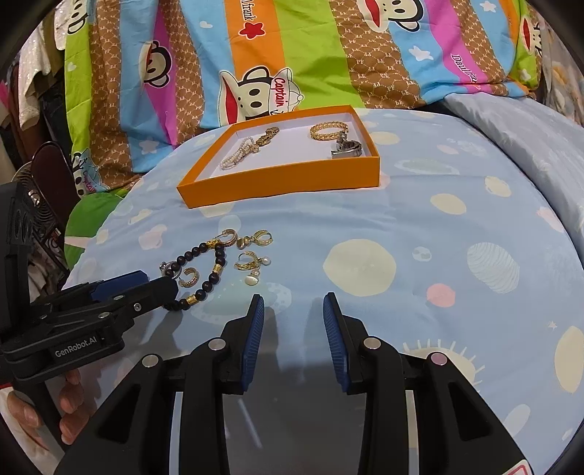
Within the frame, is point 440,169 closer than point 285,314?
No

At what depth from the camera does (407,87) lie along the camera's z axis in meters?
0.346

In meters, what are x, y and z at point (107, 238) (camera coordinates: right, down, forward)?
(-0.287, -0.011, 0.261)

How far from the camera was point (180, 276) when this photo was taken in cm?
17.7

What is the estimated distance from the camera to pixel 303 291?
14.3 centimetres

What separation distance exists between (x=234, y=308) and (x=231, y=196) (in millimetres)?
123

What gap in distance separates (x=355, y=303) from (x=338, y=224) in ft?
0.225

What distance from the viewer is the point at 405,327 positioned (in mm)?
111

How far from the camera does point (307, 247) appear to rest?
6.56 inches

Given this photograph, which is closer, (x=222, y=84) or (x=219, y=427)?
(x=219, y=427)

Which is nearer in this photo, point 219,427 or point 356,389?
point 219,427

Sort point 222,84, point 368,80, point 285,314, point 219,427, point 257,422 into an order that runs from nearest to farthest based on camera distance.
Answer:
point 219,427
point 257,422
point 285,314
point 368,80
point 222,84

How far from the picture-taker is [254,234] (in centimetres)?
18.9

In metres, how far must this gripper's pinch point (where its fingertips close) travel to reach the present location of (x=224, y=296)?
0.056

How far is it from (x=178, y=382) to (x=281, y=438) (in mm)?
66

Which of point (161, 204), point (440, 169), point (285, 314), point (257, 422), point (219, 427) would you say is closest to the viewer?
point (219, 427)

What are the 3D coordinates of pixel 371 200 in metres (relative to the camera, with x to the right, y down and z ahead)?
(0.068, -0.040, 0.186)

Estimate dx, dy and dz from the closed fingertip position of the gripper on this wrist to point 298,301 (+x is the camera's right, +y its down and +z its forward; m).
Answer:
(0.002, -0.002, 0.010)

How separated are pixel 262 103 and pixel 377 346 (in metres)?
0.553

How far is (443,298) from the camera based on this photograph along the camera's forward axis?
0.377 feet

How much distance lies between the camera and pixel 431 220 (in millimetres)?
157

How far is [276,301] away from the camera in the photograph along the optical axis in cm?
14.2

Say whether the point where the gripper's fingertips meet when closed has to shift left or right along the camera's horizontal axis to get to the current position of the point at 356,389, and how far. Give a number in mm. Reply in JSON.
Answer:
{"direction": "right", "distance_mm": 20}

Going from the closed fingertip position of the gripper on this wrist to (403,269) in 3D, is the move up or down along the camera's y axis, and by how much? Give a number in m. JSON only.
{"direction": "up", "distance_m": 0.021}

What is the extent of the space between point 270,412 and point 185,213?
22.2 cm

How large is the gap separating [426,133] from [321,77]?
12.54 inches

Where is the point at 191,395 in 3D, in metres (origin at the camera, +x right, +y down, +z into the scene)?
(-0.030, 0.044, 0.051)
